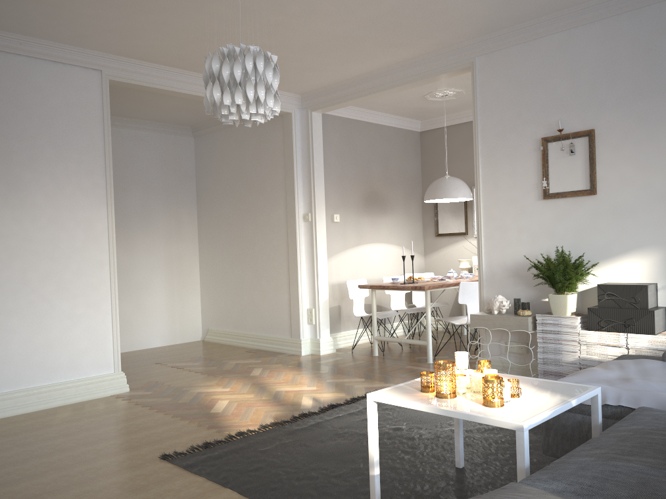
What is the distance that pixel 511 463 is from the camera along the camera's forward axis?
2926 millimetres

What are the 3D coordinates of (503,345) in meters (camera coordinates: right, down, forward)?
(1.28, 0.72, 4.36)

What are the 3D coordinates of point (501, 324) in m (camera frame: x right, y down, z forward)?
(1.27, 0.56, 4.38)

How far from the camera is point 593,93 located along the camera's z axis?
417cm

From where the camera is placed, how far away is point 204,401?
4.43m

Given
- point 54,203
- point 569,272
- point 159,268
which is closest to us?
point 569,272

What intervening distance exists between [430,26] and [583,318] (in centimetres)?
243

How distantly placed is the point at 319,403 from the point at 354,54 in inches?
115

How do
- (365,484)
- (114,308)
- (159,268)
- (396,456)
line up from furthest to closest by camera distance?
(159,268)
(114,308)
(396,456)
(365,484)

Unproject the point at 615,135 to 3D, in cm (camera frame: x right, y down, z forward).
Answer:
(197, -79, 407)

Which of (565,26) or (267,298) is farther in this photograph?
(267,298)

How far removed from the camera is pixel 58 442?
141 inches

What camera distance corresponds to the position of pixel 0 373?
13.9 feet

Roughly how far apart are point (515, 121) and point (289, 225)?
2.69 metres

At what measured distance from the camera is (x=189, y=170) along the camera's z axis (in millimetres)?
7628

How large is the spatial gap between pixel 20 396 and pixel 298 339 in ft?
9.15

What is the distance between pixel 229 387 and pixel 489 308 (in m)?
2.23

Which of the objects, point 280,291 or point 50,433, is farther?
point 280,291

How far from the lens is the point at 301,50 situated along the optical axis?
4853 mm

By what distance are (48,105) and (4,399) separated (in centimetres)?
223

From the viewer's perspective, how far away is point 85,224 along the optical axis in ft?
15.4

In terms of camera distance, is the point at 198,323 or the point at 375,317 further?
the point at 198,323

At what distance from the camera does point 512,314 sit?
4423 mm
